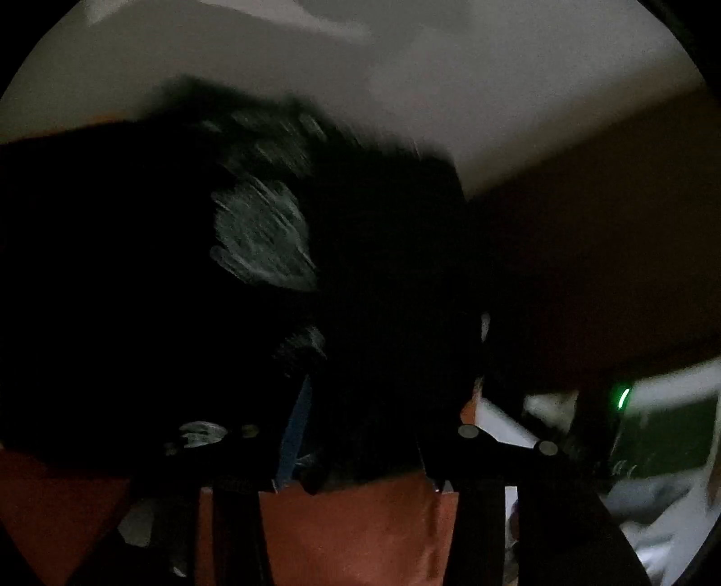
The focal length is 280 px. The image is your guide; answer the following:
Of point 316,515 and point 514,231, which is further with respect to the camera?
point 514,231

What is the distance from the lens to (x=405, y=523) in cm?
26.0

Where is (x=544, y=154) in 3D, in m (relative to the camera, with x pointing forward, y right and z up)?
(0.573, 0.539, 0.435)

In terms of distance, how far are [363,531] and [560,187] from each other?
84.4 cm

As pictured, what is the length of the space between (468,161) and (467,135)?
11.2cm

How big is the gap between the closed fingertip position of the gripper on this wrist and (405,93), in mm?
545

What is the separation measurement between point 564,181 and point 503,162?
0.20 m

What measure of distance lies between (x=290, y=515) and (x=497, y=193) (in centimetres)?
91.3

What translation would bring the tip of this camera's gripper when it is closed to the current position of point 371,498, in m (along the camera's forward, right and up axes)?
(0.121, 0.016, -0.178)

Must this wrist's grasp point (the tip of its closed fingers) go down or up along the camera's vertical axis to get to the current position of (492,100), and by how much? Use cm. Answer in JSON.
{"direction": "up", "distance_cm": 48.1}

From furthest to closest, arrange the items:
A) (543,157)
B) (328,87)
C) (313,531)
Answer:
(543,157) > (328,87) > (313,531)

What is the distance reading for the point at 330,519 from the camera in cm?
22.3

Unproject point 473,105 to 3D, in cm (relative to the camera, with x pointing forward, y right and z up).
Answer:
(44.9, 25.3, 43.6)

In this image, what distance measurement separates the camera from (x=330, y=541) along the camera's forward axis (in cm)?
21.2

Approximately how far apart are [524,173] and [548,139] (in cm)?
14.0

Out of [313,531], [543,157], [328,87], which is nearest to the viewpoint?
[313,531]

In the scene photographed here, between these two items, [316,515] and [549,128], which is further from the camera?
[549,128]

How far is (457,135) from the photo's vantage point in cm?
55.2

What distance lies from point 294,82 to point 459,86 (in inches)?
12.65

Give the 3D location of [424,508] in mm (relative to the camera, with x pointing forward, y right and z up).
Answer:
(279, 86, -262)

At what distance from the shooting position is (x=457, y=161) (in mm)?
657

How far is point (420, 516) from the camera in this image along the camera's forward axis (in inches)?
10.71

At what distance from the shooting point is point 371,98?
433mm

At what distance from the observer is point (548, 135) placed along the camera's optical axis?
0.51 metres

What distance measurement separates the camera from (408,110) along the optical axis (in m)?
0.47

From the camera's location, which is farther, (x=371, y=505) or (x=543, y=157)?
(x=543, y=157)

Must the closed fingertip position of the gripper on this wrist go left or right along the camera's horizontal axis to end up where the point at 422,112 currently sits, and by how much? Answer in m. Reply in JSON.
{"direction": "right", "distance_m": 0.138}
